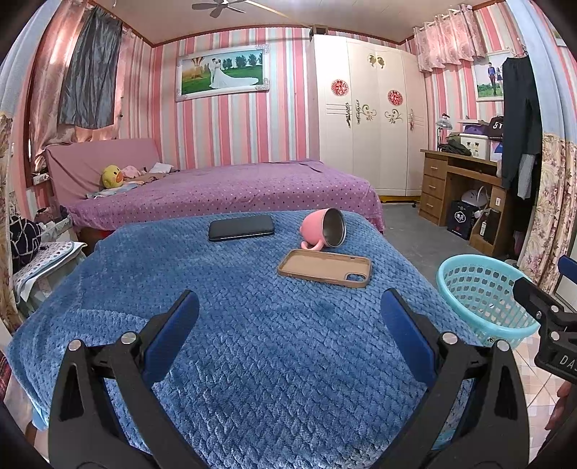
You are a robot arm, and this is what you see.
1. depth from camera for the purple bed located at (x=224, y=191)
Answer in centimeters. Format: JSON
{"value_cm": 114.8}
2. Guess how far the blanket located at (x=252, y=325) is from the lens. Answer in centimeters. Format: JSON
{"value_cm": 25.1}
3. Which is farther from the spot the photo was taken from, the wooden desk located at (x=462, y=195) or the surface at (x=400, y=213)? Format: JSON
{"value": "surface at (x=400, y=213)"}
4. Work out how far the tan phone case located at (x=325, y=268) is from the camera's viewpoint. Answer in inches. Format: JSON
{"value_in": 14.3}
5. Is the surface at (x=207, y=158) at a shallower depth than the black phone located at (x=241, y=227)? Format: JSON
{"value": false}
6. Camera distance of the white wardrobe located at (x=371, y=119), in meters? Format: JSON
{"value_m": 2.308}
